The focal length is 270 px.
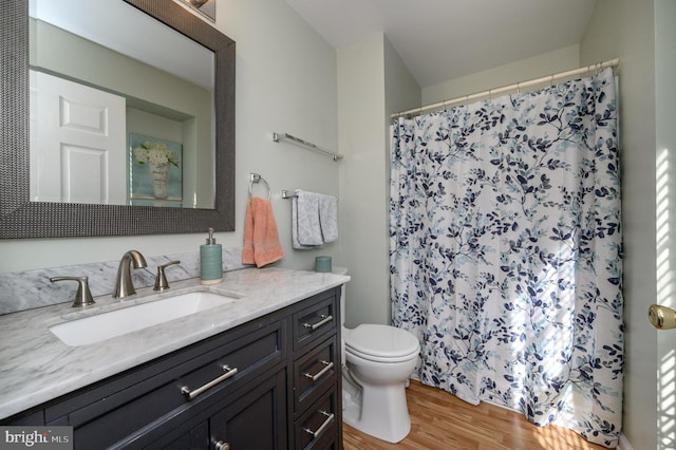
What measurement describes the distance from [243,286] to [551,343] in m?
1.66

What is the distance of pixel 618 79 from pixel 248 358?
2052 millimetres

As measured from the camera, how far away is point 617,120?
1355 mm

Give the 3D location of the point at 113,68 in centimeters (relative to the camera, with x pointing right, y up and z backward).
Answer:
(-77, 54, -94)

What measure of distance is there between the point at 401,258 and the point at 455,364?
2.47 ft

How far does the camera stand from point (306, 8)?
5.65 ft

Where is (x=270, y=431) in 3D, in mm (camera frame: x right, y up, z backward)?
(-197, -606, -803)

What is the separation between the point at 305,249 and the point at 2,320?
1.29m

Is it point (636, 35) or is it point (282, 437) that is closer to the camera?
point (282, 437)

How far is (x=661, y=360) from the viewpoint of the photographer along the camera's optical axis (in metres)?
1.00

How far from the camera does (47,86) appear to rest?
808 millimetres

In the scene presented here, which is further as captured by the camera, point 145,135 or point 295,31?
point 295,31

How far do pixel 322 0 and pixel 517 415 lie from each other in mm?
2700

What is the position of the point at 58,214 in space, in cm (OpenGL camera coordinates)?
(-83, 3, -81)

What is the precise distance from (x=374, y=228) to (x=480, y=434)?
130 centimetres

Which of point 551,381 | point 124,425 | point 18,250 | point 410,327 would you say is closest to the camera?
point 124,425

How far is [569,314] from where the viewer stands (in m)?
1.46

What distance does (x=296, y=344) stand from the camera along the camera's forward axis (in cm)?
90

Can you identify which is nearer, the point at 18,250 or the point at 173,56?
the point at 18,250

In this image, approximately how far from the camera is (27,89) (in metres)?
0.77

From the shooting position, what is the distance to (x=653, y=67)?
1.04 meters

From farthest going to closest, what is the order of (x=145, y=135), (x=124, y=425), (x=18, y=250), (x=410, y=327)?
(x=410, y=327)
(x=145, y=135)
(x=18, y=250)
(x=124, y=425)

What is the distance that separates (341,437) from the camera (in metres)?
1.17
